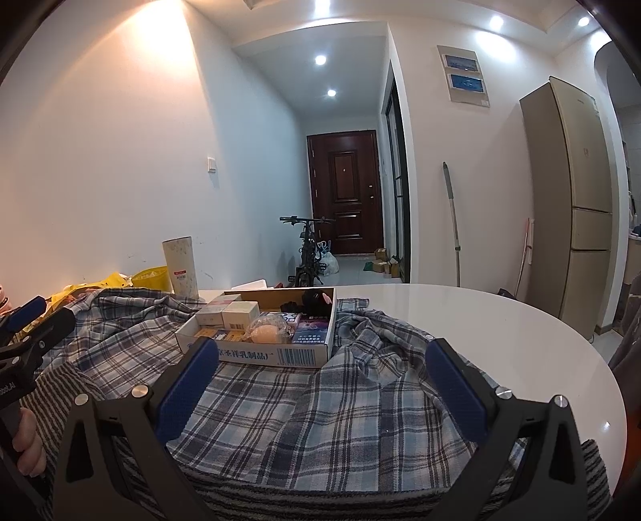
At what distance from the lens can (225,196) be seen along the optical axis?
156.7cm

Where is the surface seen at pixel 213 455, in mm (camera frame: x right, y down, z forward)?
(-99, 175, 164)

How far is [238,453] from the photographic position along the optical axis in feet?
0.559

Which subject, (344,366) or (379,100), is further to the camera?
(379,100)

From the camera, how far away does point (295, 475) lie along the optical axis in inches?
5.79

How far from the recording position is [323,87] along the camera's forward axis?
252.9cm

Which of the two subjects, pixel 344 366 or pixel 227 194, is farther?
pixel 227 194

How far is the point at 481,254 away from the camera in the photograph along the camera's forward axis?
1412mm

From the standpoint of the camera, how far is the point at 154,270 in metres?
0.641

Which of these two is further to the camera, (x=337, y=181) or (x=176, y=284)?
(x=337, y=181)

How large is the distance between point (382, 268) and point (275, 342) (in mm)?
3040

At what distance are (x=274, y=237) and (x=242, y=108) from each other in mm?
1316

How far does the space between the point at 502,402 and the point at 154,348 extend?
0.476m

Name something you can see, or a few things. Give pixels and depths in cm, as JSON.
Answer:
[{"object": "plaid shirt", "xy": [321, 413], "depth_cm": 21.2}]

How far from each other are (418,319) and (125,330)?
566 millimetres

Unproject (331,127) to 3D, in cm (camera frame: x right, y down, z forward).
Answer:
(21.1, -244.8, 379.2)

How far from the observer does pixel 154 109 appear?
2.627 feet

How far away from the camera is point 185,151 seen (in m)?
1.099
